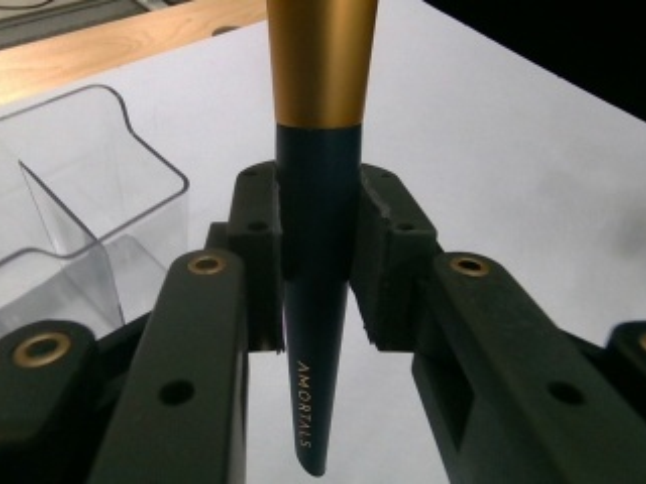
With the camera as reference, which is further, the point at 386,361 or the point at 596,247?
the point at 596,247

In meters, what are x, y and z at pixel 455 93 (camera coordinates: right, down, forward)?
(0.129, -0.146, 0.441)

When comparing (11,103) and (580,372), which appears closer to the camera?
(580,372)

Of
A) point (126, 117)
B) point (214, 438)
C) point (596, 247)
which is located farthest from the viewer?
point (596, 247)

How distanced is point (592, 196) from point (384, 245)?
0.373 meters

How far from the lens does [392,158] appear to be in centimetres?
35.6

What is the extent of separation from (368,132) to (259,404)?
24.3cm

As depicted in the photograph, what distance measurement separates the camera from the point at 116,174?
0.207 m

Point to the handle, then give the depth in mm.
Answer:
(317,251), 102 mm

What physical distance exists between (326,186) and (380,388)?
0.547ft

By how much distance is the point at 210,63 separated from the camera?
15.11 inches

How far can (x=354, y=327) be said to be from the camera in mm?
254

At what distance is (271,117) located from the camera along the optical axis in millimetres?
355

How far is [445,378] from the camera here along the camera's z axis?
7.6 centimetres

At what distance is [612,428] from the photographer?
0.048m

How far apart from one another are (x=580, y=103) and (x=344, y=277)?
49.1 centimetres

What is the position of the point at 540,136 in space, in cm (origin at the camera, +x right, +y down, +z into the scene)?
(20.3, -10.0, 42.7)

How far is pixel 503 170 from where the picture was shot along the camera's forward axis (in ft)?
1.247

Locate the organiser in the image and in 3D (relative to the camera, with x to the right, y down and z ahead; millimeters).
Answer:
(33,232), at (-135, -4, 193)
